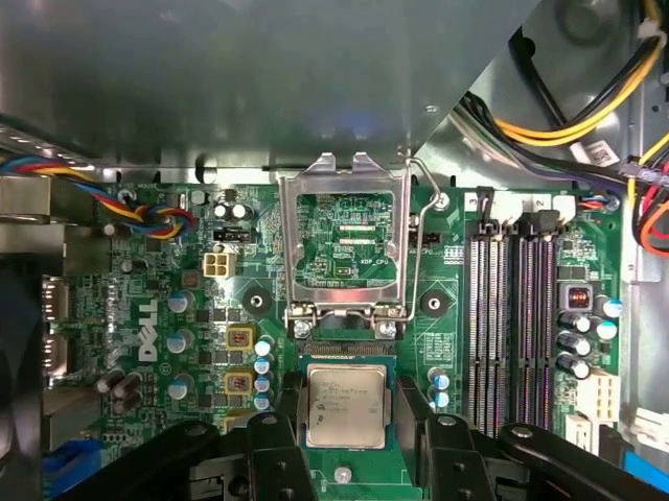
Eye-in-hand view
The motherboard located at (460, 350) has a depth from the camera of 6.9 inches.
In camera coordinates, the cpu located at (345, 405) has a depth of 6.2 inches.
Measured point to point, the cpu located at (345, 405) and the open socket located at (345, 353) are 0.8 inches apart.
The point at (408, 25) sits 2.7 inches from the camera.
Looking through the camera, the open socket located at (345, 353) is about 6.4 inches away.
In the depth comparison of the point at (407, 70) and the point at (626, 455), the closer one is the point at (407, 70).
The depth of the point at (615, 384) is 6.5 inches.
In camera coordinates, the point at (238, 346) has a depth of 6.8 inches.
